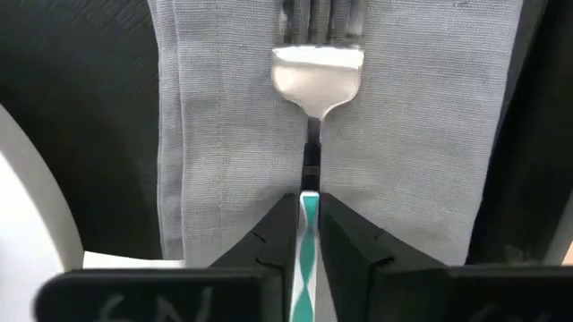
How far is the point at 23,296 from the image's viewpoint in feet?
0.451

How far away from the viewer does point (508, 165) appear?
0.358 feet

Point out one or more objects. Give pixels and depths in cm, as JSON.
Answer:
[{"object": "fork", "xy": [315, 75], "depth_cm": 9.4}, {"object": "napkin", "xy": [225, 126], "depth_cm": 10.9}]

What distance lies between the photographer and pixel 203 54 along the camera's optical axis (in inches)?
3.99

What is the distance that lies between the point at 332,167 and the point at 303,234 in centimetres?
2.7

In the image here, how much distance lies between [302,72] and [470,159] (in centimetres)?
7.0

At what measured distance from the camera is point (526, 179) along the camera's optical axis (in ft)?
0.352

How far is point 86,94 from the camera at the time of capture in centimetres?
11.4

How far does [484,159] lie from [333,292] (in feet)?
0.242

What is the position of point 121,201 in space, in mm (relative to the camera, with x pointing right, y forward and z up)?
(-72, 128, -19)

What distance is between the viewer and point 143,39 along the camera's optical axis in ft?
0.347

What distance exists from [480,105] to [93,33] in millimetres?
143

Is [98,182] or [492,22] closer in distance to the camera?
[492,22]

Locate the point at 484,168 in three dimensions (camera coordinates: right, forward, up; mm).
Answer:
(74, 107, -3)

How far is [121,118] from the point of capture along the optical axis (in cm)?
11.6

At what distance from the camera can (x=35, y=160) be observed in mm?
114
